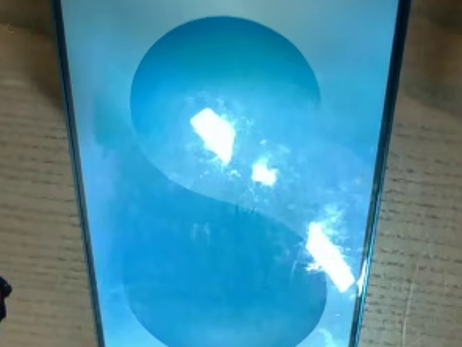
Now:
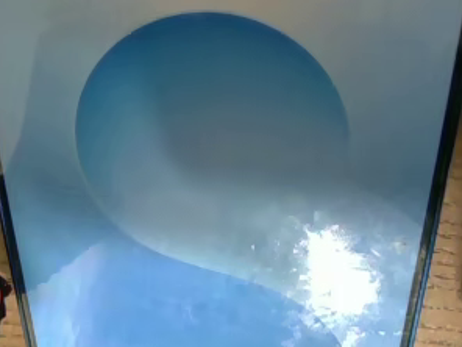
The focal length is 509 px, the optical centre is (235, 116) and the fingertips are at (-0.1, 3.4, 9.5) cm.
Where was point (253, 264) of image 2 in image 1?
[254, 196]
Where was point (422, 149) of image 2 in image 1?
[371, 112]
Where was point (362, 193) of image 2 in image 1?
[331, 143]
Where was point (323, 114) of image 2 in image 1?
[303, 87]
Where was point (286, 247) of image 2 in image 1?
[278, 184]
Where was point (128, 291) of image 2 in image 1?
[162, 216]
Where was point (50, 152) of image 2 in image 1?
[112, 114]
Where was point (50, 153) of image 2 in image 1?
[112, 115]
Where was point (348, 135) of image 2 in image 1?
[320, 102]
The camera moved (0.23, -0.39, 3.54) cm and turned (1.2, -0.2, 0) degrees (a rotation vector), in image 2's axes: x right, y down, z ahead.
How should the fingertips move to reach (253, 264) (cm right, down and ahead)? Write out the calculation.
Match in image 1: (254, 196)
Lens distortion: small
With the camera's turn undone = (254, 196) rotated by (-1.2, 0.2, 0) degrees = (256, 207)
Disparity in y = 207 − 264 = -57 px
Pixels from centre = 207 − 116 = 91 px
Depth = (focal length × move down − pixels from centre × move ahead) ÷ disparity = (509 × (-0.39) − 91 × 3.54) ÷ (-57) = (-198.51 − 322.14) ÷ (-57) = -520.65 ÷ (-57) = 9.1 cm
Right of the camera = (x − centre x) × depth ÷ focal length = (253 − 235) × 9.1 ÷ 509 = 0.3 cm
Down from the camera = (y − centre y) × depth ÷ focal length = (264 − 116) × 9.1 ÷ 509 = 2.6 cm
From the fingertips = (right, down, depth) − fingertips = (0.3, 2.6, 9.1) − (-0.1, 3.4, 9.5) = (0.4, -0.8, -0.4) cm
Between the fingers? yes
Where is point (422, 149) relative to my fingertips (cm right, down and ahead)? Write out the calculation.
Match in image 1: (371, 112)
Lens distortion: small
With the camera's turn undone = (371, 112) rotated by (-1.2, 0.2, 0) degrees = (373, 123)
Disparity in x = 373 − 422 = -49 px
Pixels from centre = 373 − 235 = 138 px
Depth = (focal length × move right − pixels from centre × move ahead) ÷ disparity = (509 × 0.23 − 138 × 3.54) ÷ (-49) = (117.07 − 488.52) ÷ (-49) = -371.45 ÷ (-49) = 7.6 cm
Right of the camera = (x − centre x) × depth ÷ focal length = (422 − 235) × 7.6 ÷ 509 = 2.8 cm
Down from the camera = (y − centre y) × depth ÷ focal length = (149 − 116) × 7.6 ÷ 509 = 0.5 cm
From the fingertips = (right, down, depth) − fingertips = (2.8, 0.5, 7.6) − (-0.1, 3.4, 9.5) = (2.9, -2.9, -1.9) cm
Between the fingers? no
